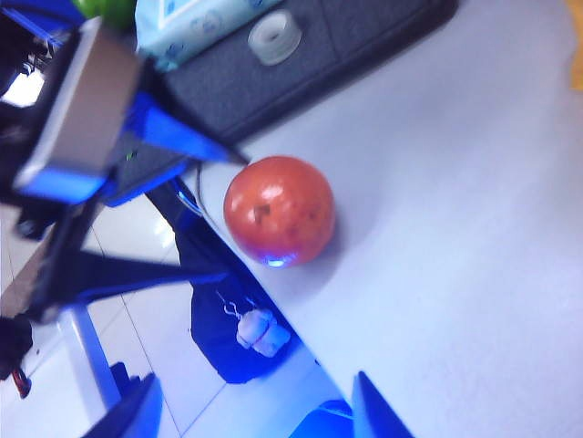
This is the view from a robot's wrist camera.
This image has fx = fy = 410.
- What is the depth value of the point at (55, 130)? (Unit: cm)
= 14.6
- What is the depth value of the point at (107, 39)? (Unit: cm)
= 15.6
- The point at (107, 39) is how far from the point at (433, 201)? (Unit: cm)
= 20.9
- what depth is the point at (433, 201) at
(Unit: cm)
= 27.6
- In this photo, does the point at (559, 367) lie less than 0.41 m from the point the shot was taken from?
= Yes.
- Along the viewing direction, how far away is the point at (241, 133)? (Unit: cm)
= 39.4
